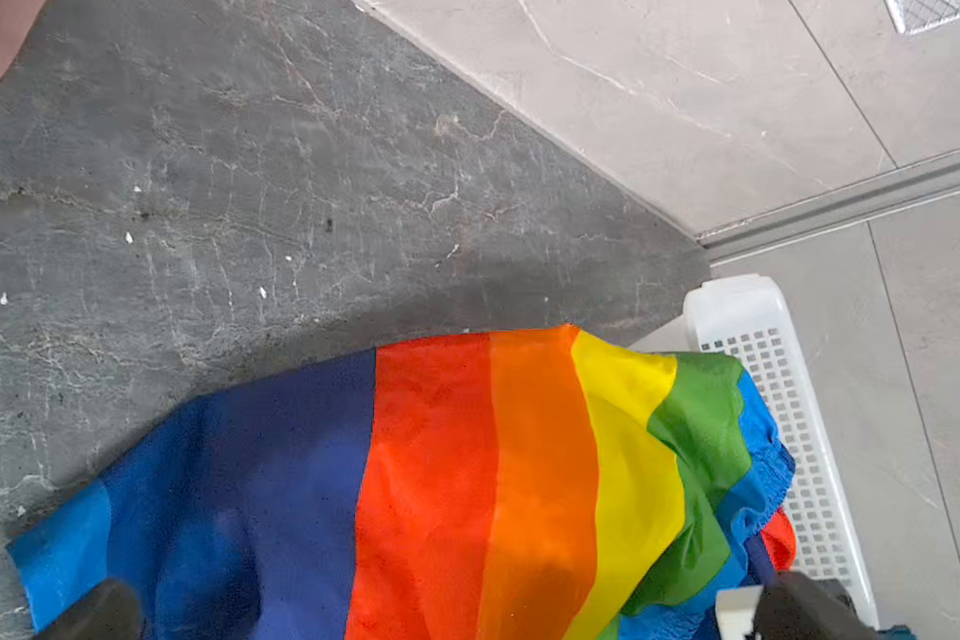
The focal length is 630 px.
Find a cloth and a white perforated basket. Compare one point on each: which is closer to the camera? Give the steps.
Cloth: pixel (425, 538), depth ≈ 25.6 cm
White perforated basket: pixel (739, 319), depth ≈ 67.8 cm
Comparison: 25.6 < 67.8
Answer: cloth
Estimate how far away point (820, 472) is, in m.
0.644
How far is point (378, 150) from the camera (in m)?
0.442
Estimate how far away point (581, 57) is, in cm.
55.6
